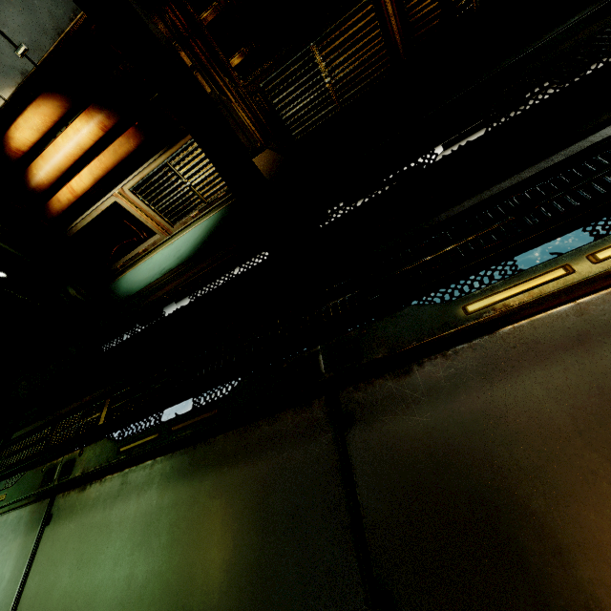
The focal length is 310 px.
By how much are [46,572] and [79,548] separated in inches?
18.3

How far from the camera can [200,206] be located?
4.23 m

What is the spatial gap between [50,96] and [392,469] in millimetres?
4639

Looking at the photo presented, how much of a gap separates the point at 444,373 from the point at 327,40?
3327 mm

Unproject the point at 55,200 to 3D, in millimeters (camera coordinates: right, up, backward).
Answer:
(-3251, 1374, -3979)

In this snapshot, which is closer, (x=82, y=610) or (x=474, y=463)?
(x=474, y=463)

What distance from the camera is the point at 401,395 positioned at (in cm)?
206

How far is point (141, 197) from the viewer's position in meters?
4.06

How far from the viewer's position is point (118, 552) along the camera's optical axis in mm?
2598

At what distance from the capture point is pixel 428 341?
212 centimetres

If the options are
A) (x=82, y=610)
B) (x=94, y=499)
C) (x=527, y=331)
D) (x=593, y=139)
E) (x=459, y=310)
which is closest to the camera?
(x=527, y=331)

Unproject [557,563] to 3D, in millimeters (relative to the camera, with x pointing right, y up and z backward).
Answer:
(1103, -1133, -1340)

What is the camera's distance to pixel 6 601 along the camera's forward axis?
299 centimetres

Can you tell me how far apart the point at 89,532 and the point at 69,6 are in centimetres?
474

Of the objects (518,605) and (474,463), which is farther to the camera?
(474,463)

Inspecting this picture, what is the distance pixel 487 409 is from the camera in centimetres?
177

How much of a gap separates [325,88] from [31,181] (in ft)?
12.2

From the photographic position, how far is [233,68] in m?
3.14

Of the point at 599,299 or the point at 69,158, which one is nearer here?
the point at 599,299

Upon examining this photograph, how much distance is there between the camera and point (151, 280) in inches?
161

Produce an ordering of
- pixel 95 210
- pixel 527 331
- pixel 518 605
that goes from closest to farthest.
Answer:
pixel 518 605 → pixel 527 331 → pixel 95 210

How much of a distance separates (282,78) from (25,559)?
5.76 meters

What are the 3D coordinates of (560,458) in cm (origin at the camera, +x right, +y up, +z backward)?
(126, -75, -150)
